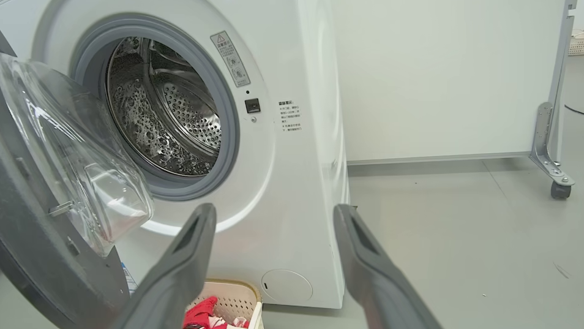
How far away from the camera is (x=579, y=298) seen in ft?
1.937

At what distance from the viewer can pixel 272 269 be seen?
0.610 m

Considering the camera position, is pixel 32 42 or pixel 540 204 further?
pixel 540 204

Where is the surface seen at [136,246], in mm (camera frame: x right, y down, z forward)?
(-365, 188, 640)

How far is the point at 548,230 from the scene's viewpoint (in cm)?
78.5

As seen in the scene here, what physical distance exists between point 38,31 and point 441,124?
107.8cm

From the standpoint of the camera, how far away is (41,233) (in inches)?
8.68

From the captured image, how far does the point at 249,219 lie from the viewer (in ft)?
1.847

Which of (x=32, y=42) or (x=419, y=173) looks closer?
(x=32, y=42)

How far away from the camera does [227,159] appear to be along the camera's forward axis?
0.539 meters

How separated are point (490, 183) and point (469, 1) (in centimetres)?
54.7

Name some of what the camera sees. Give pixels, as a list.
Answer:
- drum (164,113)

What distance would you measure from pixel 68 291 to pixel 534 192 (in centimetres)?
117.3

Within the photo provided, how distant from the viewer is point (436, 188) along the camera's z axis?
41.74 inches

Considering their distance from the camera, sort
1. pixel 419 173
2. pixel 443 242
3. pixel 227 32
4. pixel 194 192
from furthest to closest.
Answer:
pixel 419 173
pixel 443 242
pixel 194 192
pixel 227 32

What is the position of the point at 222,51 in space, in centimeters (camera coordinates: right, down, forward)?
(-10.7, -16.9, 46.7)

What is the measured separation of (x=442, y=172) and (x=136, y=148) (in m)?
1.036

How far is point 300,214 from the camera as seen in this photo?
54.0 centimetres
